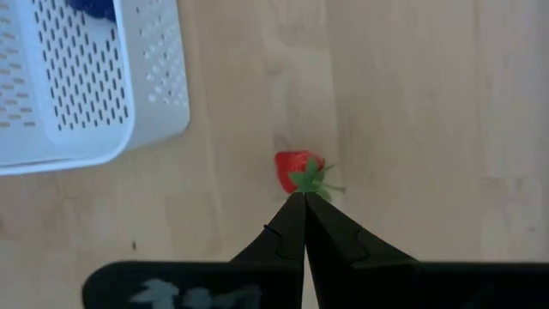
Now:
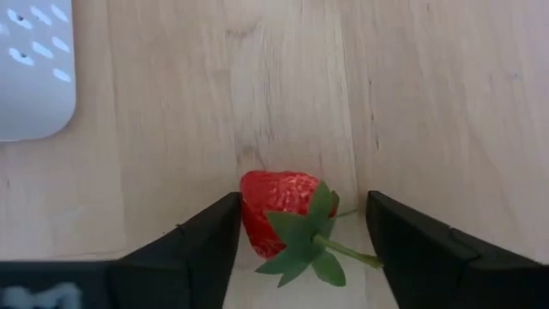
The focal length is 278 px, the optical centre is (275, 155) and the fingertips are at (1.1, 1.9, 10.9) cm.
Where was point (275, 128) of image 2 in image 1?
[294, 125]
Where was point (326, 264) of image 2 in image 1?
[322, 193]
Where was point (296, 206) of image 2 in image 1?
[301, 165]
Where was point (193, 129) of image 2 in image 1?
[250, 127]
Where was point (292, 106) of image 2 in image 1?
[303, 113]
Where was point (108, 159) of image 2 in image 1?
[208, 144]
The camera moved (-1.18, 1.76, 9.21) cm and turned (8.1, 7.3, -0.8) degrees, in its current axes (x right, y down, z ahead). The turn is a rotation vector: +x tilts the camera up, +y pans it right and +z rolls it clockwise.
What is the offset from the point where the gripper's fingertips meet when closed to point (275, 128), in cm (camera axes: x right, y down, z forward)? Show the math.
Same point in image 1: (294, 125)
Lens distortion: small
With the camera's turn undone = (294, 125) rotated by (-8.1, -7.3, 0.8) degrees = (259, 164)
Shift in y = 164 - 128 = 36 px
Pixels from centre = 164 - 155 = 9 px
Depth = (focal length * move down - pixels from centre * move ahead) / shift = (278 * 1.76 - 9 * 9.21) / 36 = (489.28 - 82.89) / 36 = 406.39 / 36 = 11.3 cm
Right of the camera = (x - centre x) * depth / focal length = (275 - 275) * 11.3 / 278 = 0.0 cm
Down from the camera = (y - centre y) * depth / focal length = (128 - 155) * 11.3 / 278 = -1.1 cm
Offset = (right, down, depth) - fingertips = (0.0, -1.1, 11.3) - (1.1, 1.9, 10.9) = (-1.1, -3.0, 0.4) cm
Between the fingers? no
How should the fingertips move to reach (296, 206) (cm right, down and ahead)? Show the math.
Same point in image 1: (301, 165)
Lens distortion: small
With the camera's turn undone = (301, 165) rotated by (-8.1, -7.3, 0.8) degrees = (265, 205)
Shift in x = 265 - 296 = -31 px
Pixels from centre = 265 - 275 = -10 px
Depth = (focal length * move right - pixels from centre * move ahead) / shift = (278 * (-1.18) - (-10) * 9.21) / (-31) = (-328.04 - (-92.1)) / (-31) = -235.94 / (-31) = 7.6 cm
Right of the camera = (x - centre x) * depth / focal length = (296 - 275) * 7.6 / 278 = 0.6 cm
Down from the camera = (y - centre y) * depth / focal length = (206 - 155) * 7.6 / 278 = 1.4 cm
Offset = (right, down, depth) - fingertips = (0.6, 1.4, 7.6) - (1.1, 1.9, 10.9) = (-0.5, -0.5, -3.3) cm
Between the fingers? maybe
